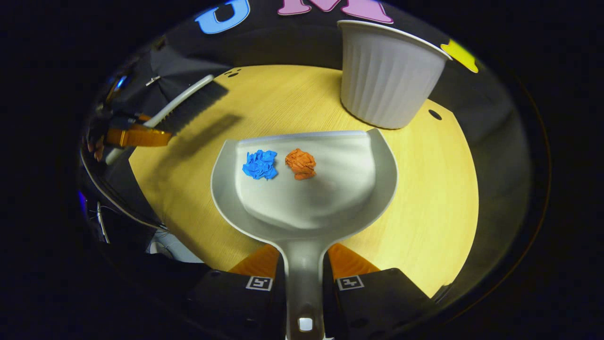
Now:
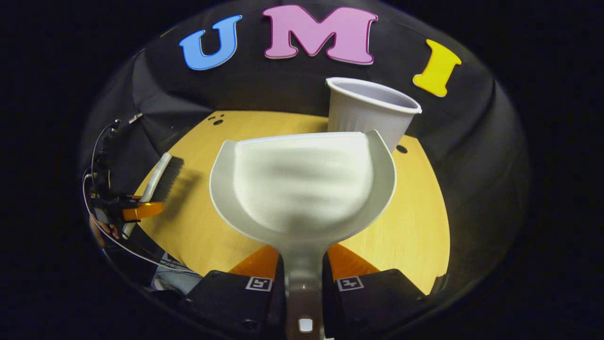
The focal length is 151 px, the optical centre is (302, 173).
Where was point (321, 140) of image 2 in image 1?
moved
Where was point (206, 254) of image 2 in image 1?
hidden
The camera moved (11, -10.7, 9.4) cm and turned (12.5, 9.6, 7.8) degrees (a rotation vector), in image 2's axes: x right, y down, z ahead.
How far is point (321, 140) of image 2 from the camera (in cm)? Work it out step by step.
Match in image 1: it moved, so can't triangulate
Depth by eye ≈ 16.9 cm
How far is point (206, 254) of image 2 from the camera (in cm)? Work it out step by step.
Match in image 1: hidden, so can't triangulate
Depth by eye ≈ 23.1 cm
